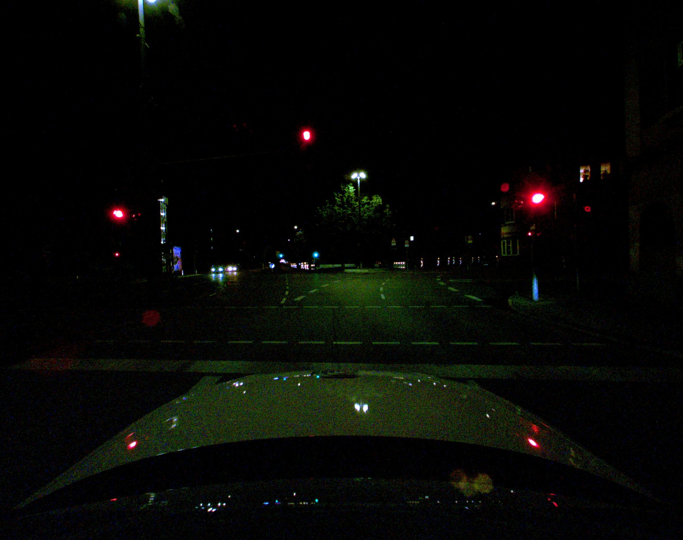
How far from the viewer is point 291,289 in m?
15.9

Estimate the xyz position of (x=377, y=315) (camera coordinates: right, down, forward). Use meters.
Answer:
(0.97, 1.23, 8.09)

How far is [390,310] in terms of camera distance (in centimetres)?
878

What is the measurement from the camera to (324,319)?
760cm

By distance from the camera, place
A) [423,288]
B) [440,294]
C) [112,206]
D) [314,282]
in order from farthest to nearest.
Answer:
1. [112,206]
2. [314,282]
3. [423,288]
4. [440,294]

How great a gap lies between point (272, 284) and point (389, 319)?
1385 centimetres

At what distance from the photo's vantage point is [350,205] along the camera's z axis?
42088mm

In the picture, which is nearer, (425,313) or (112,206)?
(425,313)

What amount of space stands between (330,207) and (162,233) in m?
47.8

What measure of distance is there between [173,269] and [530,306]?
38.9 meters

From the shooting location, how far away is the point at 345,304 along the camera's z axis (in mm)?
10070

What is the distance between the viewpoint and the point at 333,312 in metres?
8.65

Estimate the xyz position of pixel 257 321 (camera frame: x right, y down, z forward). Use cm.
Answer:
(-221, 131, 754)

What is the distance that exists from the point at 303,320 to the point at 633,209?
9.76 metres

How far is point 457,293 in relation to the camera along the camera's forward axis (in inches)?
486

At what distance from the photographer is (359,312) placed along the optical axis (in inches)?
338

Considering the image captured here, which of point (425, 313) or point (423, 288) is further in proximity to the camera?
point (423, 288)

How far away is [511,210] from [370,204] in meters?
19.9

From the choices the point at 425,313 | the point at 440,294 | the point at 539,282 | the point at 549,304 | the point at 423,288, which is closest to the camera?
the point at 425,313

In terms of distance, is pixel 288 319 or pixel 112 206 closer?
pixel 288 319

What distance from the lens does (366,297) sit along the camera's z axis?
12044 millimetres

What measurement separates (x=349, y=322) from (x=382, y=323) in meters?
0.82

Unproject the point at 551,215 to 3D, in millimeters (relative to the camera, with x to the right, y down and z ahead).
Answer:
(6456, -1673, 9198)
